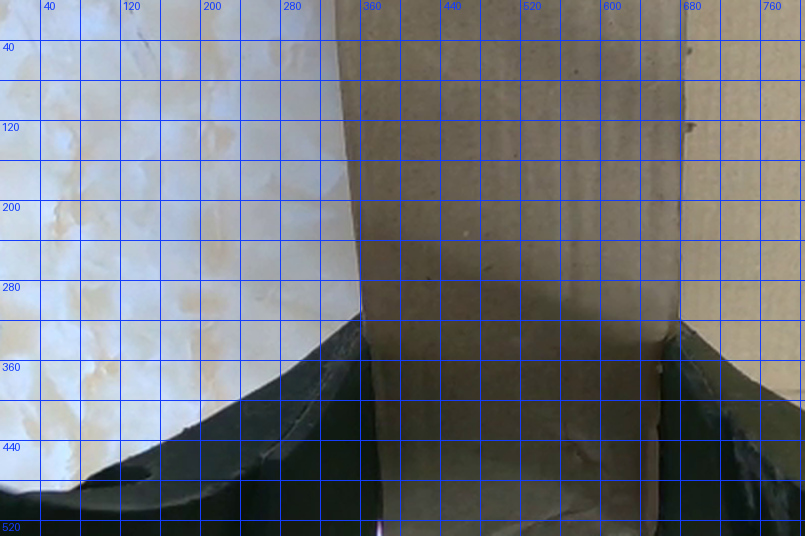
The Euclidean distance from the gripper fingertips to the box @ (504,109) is fifty-two millimetres.
